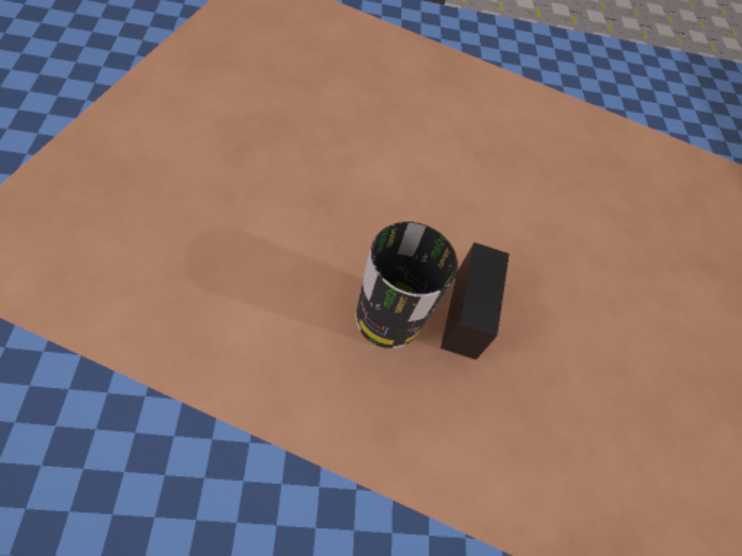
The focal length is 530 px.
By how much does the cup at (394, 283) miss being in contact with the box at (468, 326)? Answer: About 1.5 cm.
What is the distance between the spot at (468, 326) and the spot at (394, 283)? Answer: About 6.2 cm.
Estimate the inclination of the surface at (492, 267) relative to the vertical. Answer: About 90 deg.
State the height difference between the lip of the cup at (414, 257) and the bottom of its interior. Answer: About 7.1 cm.
